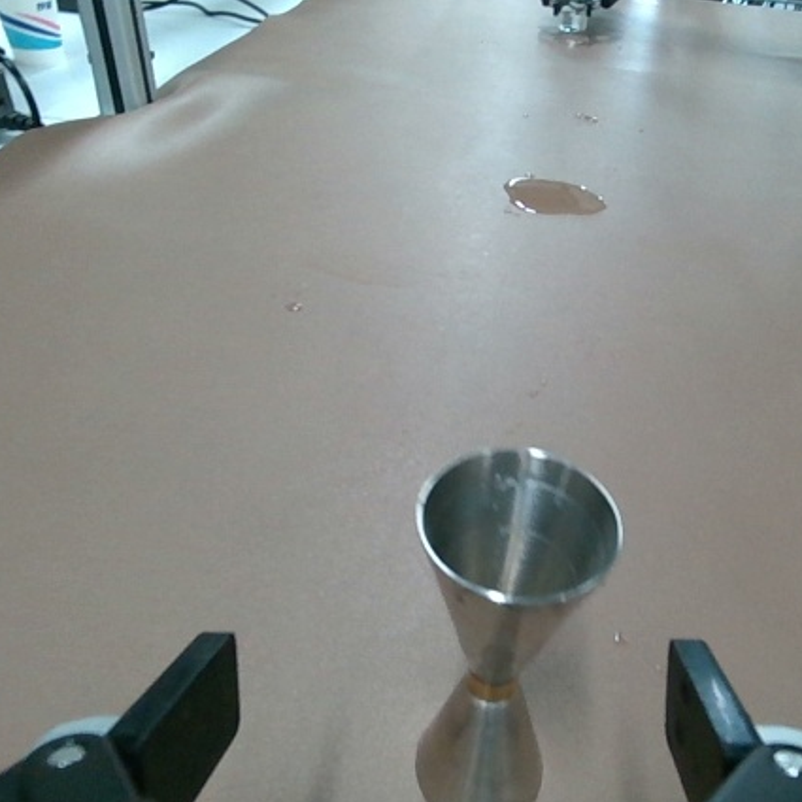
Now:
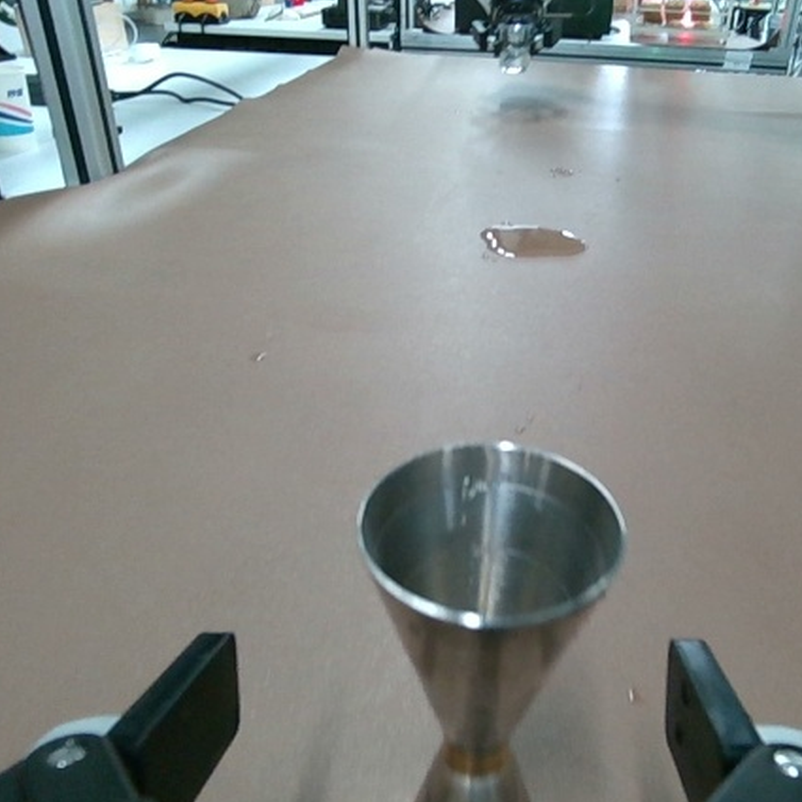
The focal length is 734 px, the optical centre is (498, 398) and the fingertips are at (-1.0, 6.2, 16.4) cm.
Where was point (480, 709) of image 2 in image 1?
[498, 653]
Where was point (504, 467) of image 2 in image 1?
[533, 468]
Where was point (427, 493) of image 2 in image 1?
[468, 487]
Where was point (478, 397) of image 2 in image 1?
[497, 359]
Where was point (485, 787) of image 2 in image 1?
[498, 709]
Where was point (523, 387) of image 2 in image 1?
[539, 351]
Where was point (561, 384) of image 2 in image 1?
[574, 349]
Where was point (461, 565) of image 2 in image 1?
[491, 540]
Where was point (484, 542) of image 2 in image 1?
[511, 524]
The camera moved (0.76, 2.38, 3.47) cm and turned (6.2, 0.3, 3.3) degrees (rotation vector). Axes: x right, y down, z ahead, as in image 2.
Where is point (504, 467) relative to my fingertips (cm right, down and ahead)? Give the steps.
Same point in image 1: (533, 468)
Lens distortion: small
Corrected for the turn = (533, 468) rotated by (-6.2, -0.3, -3.3) degrees = (536, 547)
Parallax in y = 547 - 467 = 80 px
Pixels from centre = 547 - 398 = 149 px
Depth = (focal length · move down - pixels from centre · move ahead) / parallax = (734 · 2.38 - 149 · 3.47) / 80 = (1746.92 - 517.03) / 80 = 1229.89 / 80 = 15.4 cm
Right of the camera = (x - centre x) · depth / focal length = (504 - 498) · 15.4 / 734 = 0.1 cm
Down from the camera = (y - centre y) · depth / focal length = (467 - 398) · 15.4 / 734 = 1.4 cm
From the fingertips = (right, down, depth) - fingertips = (0.1, 1.4, 15.4) - (-1.0, 6.2, 16.4) = (1.1, -4.8, -1.0) cm
Would the fingertips close on that exact spot? no
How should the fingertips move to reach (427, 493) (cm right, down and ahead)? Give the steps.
Same point in image 1: (468, 487)
Lens distortion: small
Corrected for the turn = (468, 487) rotated by (-6.2, -0.3, -3.3) degrees = (471, 571)
Parallax in y = 571 - 493 = 78 px
Pixels from centre = 571 - 398 = 173 px
Depth = (focal length · move down - pixels from centre · move ahead) / parallax = (734 · 2.38 - 173 · 3.47) / 78 = (1746.92 - 600.31) / 78 = 1146.61 / 78 = 14.7 cm
Right of the camera = (x - centre x) · depth / focal length = (427 - 498) · 14.7 / 734 = -1.4 cm
Down from the camera = (y - centre y) · depth / focal length = (493 - 398) · 14.7 / 734 = 1.9 cm
From the fingertips = (right, down, depth) - fingertips = (-1.4, 1.9, 14.7) - (-1.0, 6.2, 16.4) = (-0.4, -4.3, -1.7) cm
Would the fingertips close on that exact spot? no
